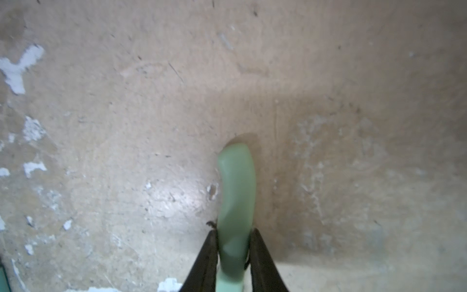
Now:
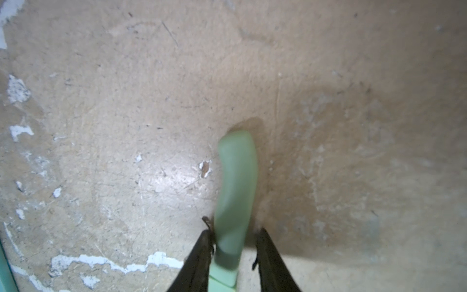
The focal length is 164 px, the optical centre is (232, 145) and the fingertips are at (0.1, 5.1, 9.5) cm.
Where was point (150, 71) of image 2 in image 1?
[158, 105]
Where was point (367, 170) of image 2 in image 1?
[366, 182]
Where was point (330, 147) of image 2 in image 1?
[329, 163]
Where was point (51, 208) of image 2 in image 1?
[61, 241]
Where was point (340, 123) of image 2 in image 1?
[335, 141]
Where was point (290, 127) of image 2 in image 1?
[290, 148]
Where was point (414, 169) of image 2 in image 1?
[408, 178]
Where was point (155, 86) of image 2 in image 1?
[163, 118]
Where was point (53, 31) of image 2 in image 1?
[69, 76]
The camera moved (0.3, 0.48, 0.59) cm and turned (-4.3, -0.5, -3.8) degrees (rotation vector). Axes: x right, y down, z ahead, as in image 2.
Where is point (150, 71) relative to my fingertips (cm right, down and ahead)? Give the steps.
Match in image 1: (158, 105)
Lens distortion: small, but non-square pixels can throw off triangulation
Depth ~ 8.0 cm
Right of the camera ~ -4.0 cm
Down from the camera ~ -3.4 cm
From the fingertips = (right, down, depth) - fingertips = (-4.0, -3.4, 8.0) - (0.1, 5.1, 9.5) = (-4.1, -8.5, -1.5) cm
Between the fingers? no
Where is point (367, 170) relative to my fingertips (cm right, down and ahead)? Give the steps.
Match in image 1: (366, 182)
Lens distortion: small
With the camera's turn undone = (366, 182) rotated by (4.3, 0.5, 3.8) degrees = (364, 178)
Parallax in y = 178 - 170 = 8 px, too small to triangulate
Depth ~ 8.0 cm
Right of the camera ~ 6.7 cm
Down from the camera ~ 1.1 cm
From the fingertips = (right, down, depth) - fingertips = (6.7, 1.1, 8.0) - (0.1, 5.1, 9.5) = (6.6, -4.0, -1.5) cm
Between the fingers? no
